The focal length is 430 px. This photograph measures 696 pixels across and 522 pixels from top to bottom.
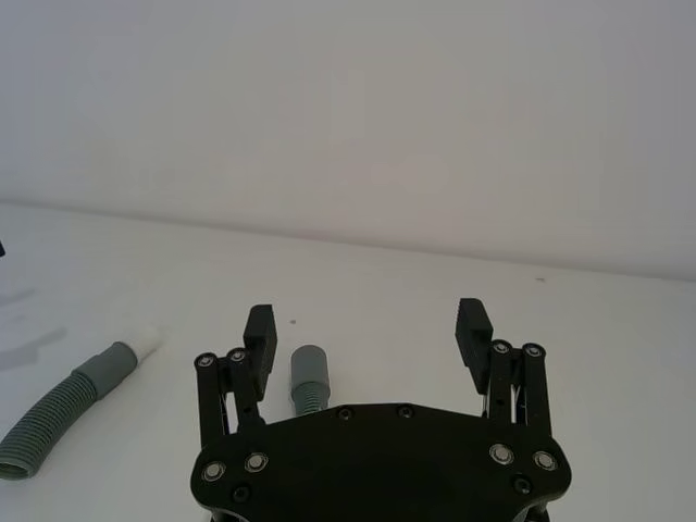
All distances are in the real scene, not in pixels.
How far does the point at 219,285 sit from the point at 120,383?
127mm

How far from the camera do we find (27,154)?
49.5 cm

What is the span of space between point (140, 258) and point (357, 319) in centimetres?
23.8

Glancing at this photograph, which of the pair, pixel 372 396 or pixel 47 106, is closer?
pixel 372 396

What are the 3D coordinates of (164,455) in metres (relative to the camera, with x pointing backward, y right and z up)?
(-0.259, -0.113, -0.119)

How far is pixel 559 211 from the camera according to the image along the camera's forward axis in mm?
415

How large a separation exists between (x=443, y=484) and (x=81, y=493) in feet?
0.78

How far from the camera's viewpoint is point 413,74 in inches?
14.46

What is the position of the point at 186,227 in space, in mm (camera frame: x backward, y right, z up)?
(-494, -189, 38)

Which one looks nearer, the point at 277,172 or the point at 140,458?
the point at 140,458

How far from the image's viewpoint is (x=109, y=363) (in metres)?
0.29

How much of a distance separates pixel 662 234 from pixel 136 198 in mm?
564

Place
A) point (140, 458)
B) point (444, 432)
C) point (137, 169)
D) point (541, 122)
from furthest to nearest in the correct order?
point (137, 169), point (541, 122), point (140, 458), point (444, 432)

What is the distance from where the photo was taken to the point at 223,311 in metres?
0.37

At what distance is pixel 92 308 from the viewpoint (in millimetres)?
370

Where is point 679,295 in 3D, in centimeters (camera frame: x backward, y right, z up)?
(-41.6, 32.3, -3.4)

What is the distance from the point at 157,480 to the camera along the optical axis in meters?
0.25

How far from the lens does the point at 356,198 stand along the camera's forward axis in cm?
45.0

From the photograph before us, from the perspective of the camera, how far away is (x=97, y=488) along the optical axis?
24.1 cm

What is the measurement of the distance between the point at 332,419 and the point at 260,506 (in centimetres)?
2.8

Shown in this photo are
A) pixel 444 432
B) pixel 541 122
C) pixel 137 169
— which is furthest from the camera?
pixel 137 169

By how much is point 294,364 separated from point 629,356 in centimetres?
27.0

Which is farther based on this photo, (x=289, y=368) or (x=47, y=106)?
(x=47, y=106)
